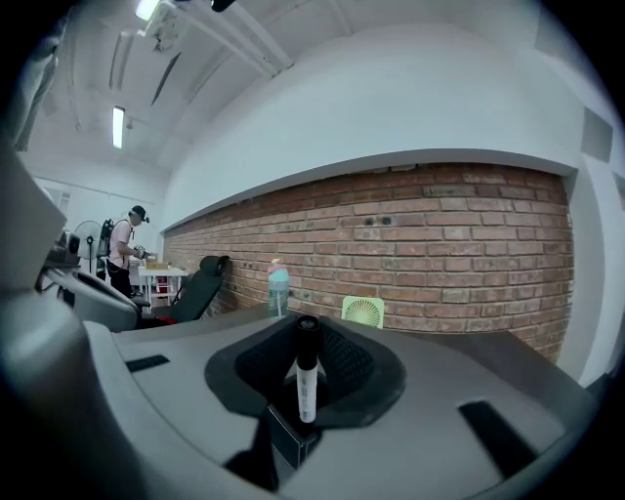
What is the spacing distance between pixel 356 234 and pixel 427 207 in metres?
0.32

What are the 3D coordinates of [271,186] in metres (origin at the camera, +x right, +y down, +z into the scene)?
(-0.223, -0.345, 0.787)

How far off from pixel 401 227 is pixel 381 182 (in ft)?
0.73

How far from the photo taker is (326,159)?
58.1 centimetres

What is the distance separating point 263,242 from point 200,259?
104.9 cm

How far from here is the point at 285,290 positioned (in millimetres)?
548

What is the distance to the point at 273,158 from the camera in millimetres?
746

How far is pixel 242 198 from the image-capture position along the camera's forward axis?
0.97 meters

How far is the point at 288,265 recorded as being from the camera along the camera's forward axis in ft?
2.62

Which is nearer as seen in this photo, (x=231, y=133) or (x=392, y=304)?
(x=392, y=304)

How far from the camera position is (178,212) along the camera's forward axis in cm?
176.7

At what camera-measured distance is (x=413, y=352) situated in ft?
1.12

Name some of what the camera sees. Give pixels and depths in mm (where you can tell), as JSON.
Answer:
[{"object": "person", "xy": [126, 244]}, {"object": "black square pen holder", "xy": [290, 438]}, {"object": "marker", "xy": [307, 376], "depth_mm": 99}]

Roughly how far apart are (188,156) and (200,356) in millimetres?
3263

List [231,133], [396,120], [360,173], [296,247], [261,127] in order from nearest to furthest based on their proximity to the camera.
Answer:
[396,120], [360,173], [296,247], [261,127], [231,133]

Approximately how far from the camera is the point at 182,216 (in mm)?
1594

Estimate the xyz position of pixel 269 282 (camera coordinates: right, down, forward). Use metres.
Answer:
(-0.165, 0.139, 0.554)
